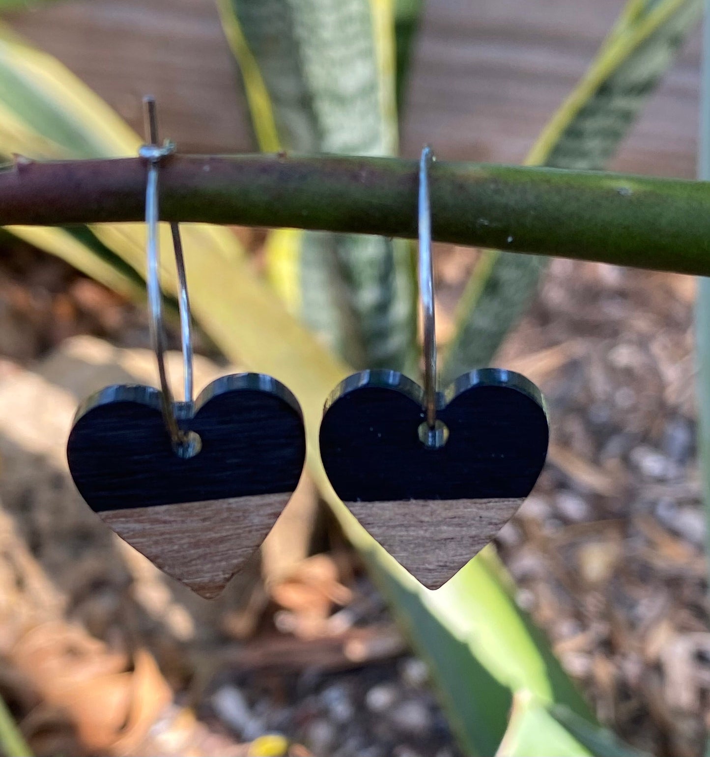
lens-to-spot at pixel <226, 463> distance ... 3.3 in
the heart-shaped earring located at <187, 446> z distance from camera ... 3.3 in
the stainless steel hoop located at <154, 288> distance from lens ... 3.2 in
